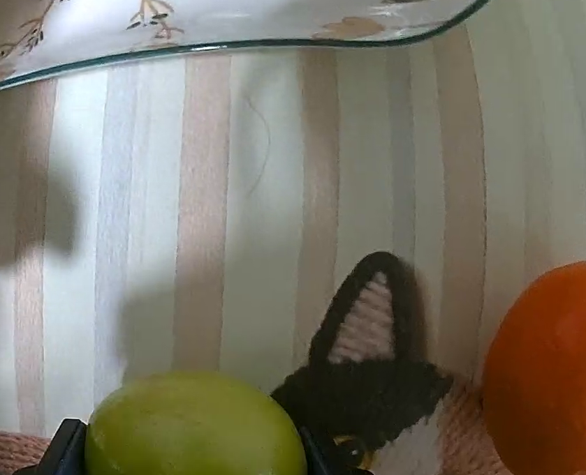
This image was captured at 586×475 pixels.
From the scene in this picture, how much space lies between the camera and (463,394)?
124 millimetres

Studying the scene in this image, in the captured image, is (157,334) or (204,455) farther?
(157,334)

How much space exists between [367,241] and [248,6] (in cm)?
8.3

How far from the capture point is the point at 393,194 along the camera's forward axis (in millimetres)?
129

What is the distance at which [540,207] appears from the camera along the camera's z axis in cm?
12.7

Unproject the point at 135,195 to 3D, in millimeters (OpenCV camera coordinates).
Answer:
(-50, -15, 133)

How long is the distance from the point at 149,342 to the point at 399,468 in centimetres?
9.2

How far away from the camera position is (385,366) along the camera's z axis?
0.413 ft

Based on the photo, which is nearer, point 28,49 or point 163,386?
point 163,386

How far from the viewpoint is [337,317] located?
0.419ft

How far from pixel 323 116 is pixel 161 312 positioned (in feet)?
0.26

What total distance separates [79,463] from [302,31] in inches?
4.98

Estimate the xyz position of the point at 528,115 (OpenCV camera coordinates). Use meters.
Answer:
(0.082, -0.045, 0.129)

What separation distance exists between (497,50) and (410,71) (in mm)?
37

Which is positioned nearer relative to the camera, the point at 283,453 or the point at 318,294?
the point at 283,453

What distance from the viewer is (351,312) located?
12.8 centimetres

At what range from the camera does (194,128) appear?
0.13 m

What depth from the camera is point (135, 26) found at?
0.412ft

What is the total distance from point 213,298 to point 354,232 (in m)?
0.05

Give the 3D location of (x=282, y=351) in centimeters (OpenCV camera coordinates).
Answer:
(-0.3, 3.4, 12.8)

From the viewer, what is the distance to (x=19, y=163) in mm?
137
